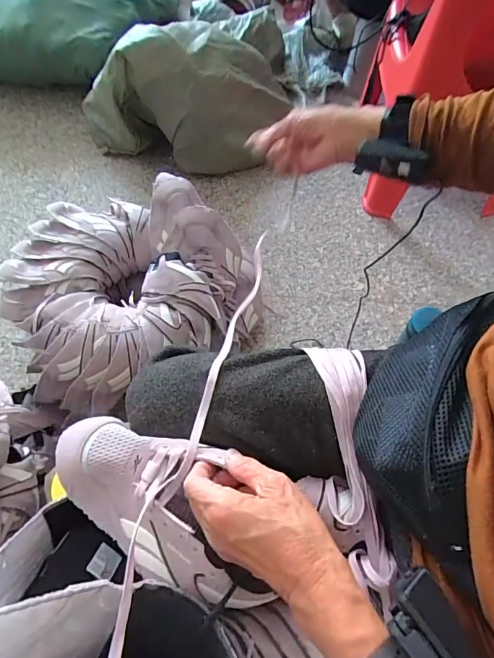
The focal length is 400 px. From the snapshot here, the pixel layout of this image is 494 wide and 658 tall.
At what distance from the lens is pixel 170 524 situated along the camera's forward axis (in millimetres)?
326

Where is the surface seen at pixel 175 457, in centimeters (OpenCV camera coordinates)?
(-6.4, 11.4, 35.6)

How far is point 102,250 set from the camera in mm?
759

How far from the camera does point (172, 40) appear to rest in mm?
855

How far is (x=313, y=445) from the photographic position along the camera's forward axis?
418 millimetres

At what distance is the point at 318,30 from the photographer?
1244 mm

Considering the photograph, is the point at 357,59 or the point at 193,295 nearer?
the point at 193,295

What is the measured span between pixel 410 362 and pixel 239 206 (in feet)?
2.629

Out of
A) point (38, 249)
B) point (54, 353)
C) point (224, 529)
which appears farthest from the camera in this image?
point (38, 249)

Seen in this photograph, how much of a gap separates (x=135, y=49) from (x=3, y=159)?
0.617m

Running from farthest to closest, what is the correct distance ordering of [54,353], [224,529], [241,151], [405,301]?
[241,151] > [405,301] > [54,353] > [224,529]

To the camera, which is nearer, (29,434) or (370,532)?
(370,532)

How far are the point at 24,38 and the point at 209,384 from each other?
128.4 cm

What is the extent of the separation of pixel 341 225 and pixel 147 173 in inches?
22.35

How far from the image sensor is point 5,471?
58.8 centimetres

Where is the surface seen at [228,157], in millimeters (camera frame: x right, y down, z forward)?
(-50, -462, 1081)

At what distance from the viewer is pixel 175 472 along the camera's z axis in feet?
1.148

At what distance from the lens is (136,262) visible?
78.9 cm

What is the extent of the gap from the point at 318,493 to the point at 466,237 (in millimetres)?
854

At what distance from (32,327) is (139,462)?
1.480 ft

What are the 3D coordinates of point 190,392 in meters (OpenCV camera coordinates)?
(-0.056, 0.063, 0.398)

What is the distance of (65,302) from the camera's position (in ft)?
2.333

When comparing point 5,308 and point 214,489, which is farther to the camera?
point 5,308
